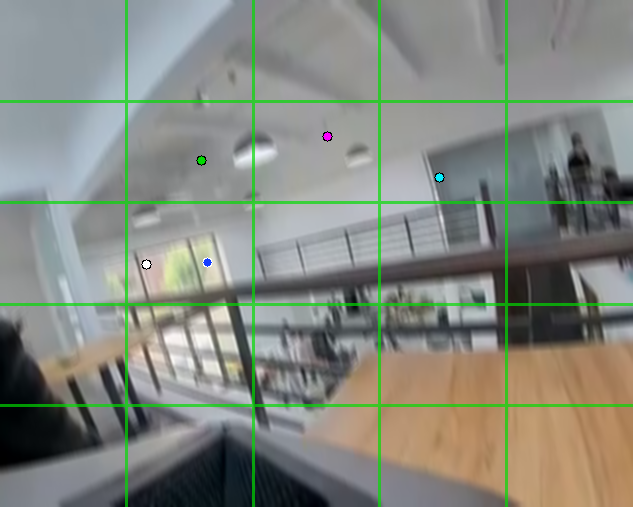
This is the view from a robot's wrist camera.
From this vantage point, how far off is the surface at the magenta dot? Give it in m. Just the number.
6.76
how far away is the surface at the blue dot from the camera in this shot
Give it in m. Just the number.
7.37
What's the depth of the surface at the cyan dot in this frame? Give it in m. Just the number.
6.34
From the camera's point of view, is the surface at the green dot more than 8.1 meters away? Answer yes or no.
No.
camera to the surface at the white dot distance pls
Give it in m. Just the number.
5.97
